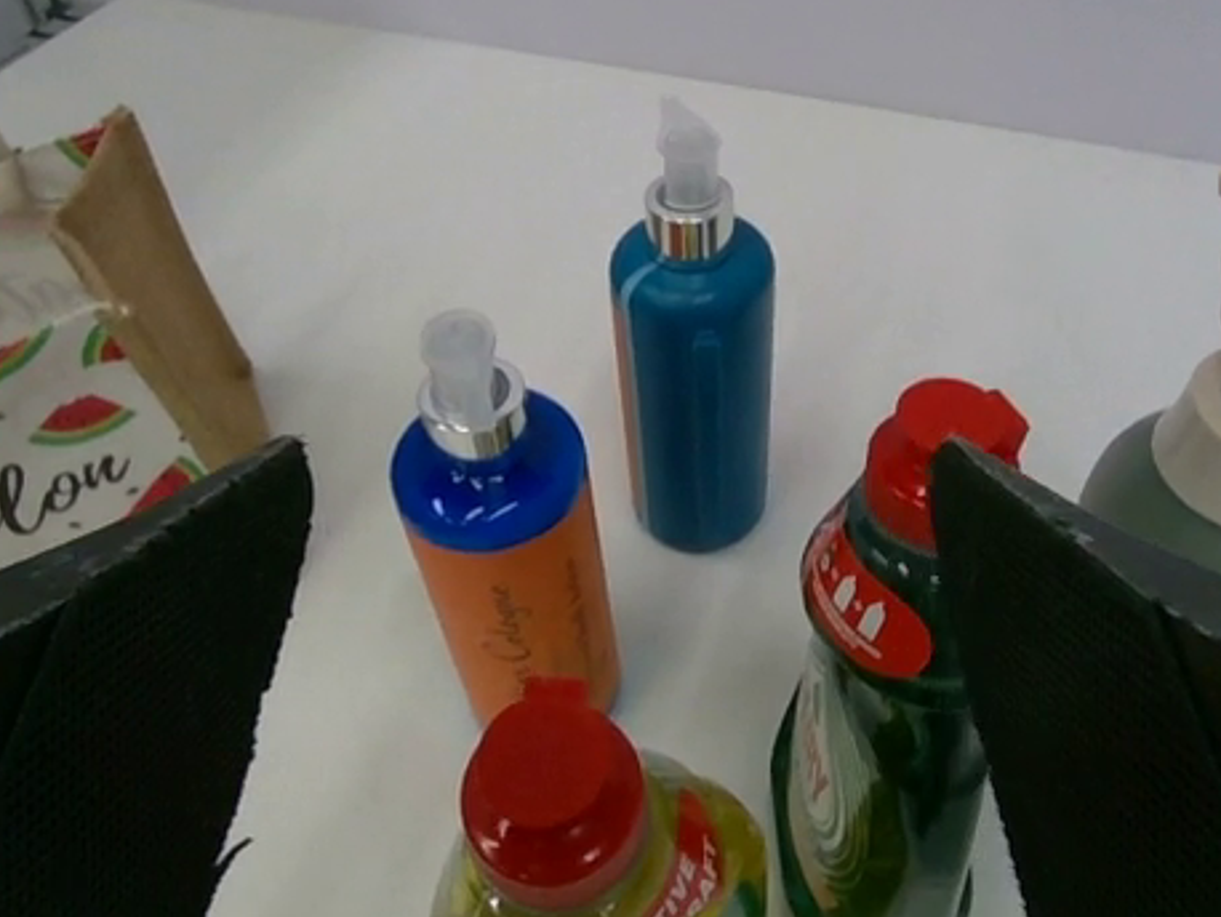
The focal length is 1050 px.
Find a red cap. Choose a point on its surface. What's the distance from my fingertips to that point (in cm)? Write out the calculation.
Where the fingertips would meet: pixel (616, 454), depth ≈ 14.9 cm
Red cap: pixel (937, 411), depth ≈ 20.5 cm
Ahead = object depth - fingertip depth = 20.5 - 14.9 = 5.6 cm
Right of the fingertips ≈ 6.2 cm
Down from the fingertips ≈ -0.1 cm
Total distance = sqrt(ahead^2 + right^2 + down^2) = sqrt(5.6^2 + 6.2^2 + (-0.1)^2) = 8.4 cm
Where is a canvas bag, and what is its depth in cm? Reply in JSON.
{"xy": [17, 358], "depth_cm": 31.2}
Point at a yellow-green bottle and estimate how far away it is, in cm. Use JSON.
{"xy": [598, 843], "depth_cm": 16.0}
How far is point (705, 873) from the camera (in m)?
0.19
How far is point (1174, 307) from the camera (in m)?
0.51
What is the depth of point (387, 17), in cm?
75.9
